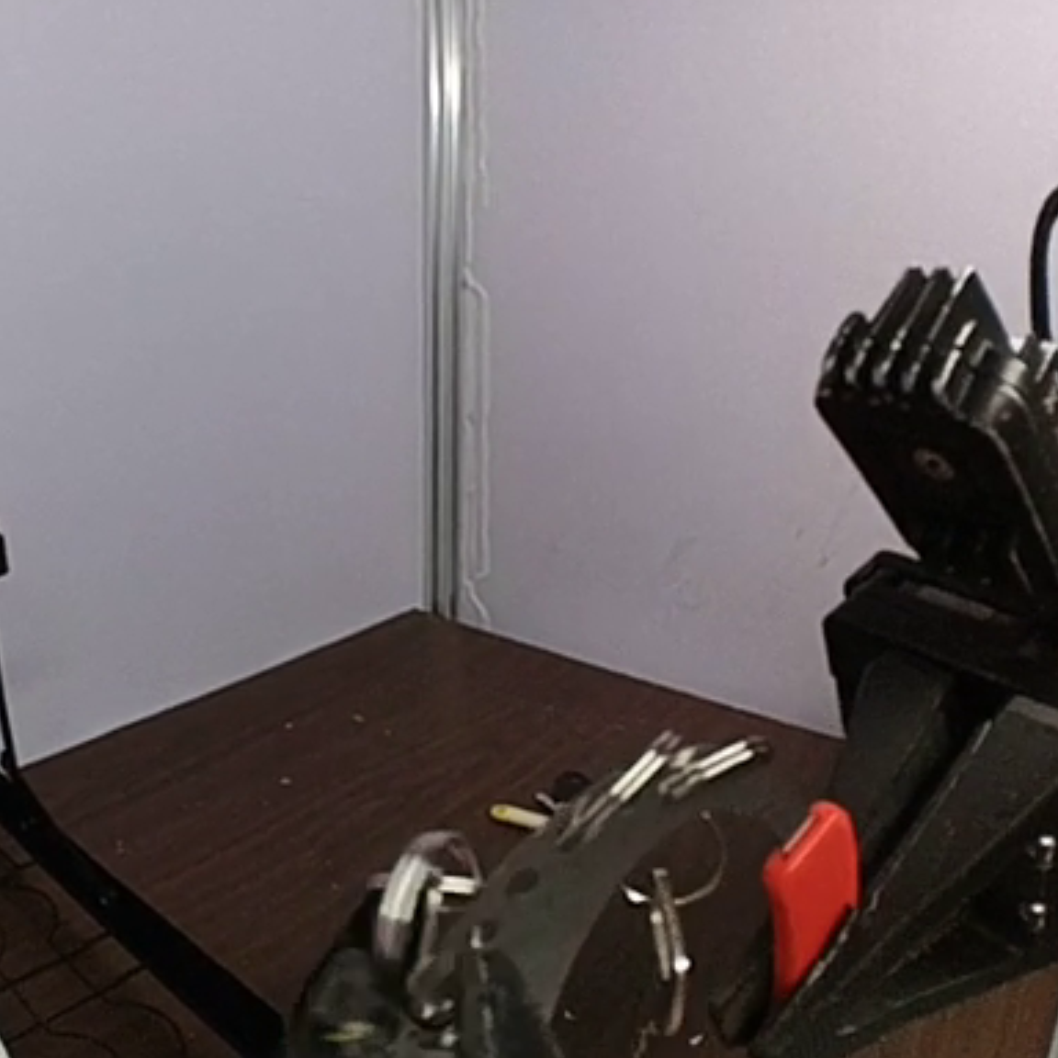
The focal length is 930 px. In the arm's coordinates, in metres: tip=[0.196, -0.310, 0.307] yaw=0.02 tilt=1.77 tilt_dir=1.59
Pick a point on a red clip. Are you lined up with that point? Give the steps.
Red clip: at (814, 872)
Going straight down, the gripper lands at: (423, 1016)
Error right in the image ≈ 0.061 m
Error up in the image ≈ 0.034 m
Image right, in the arm's axes = (cos(yaw), sin(yaw)) = (cos(0.02), sin(0.02)) = (1.000, 0.020)
Image up, in the arm's axes = (-sin(yaw), cos(yaw)) = (-0.020, 1.000)
Move = error right × image right + error up × image up = 0.061 × (1.000, 0.020) + 0.034 × (-0.020, 1.000) = (0.060, 0.035) m
Goal = tip + move = (0.196, -0.310) + (0.060, 0.035) = (0.256, -0.275) m
Length of the move = √(0.060² + 0.035²) = 0.069 m
Lined up (within 0.02 m)? 0.069 ≥ 0.02, so no
